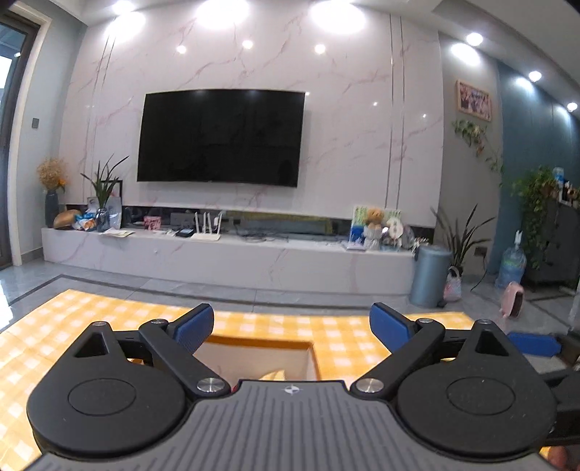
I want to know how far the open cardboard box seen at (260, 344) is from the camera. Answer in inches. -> 13.3
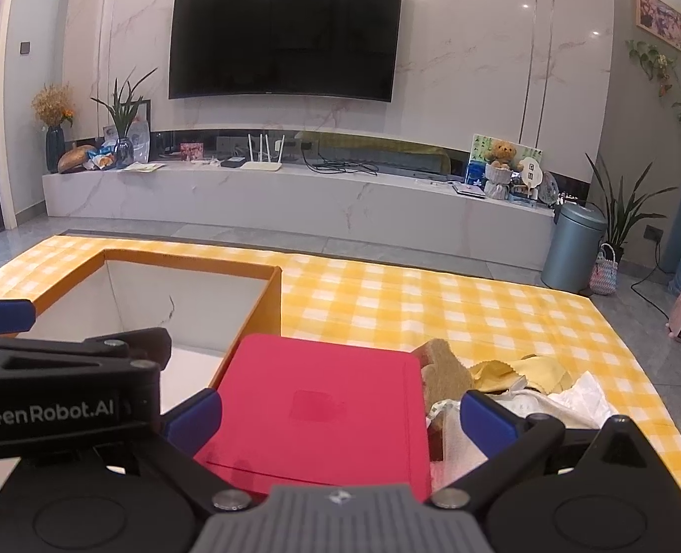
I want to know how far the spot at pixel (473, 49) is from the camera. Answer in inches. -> 60.7
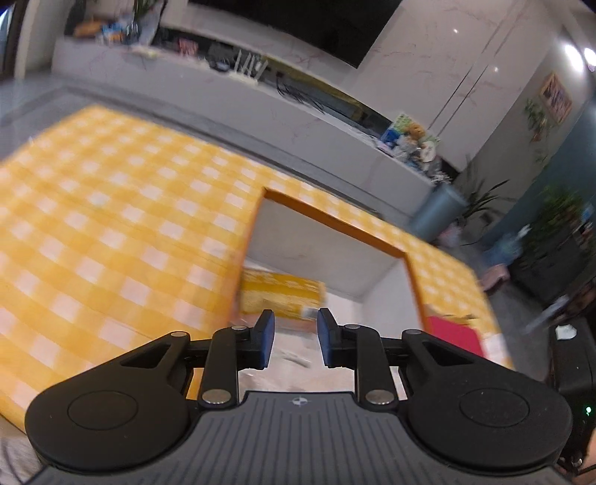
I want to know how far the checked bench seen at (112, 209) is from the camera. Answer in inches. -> 12.8
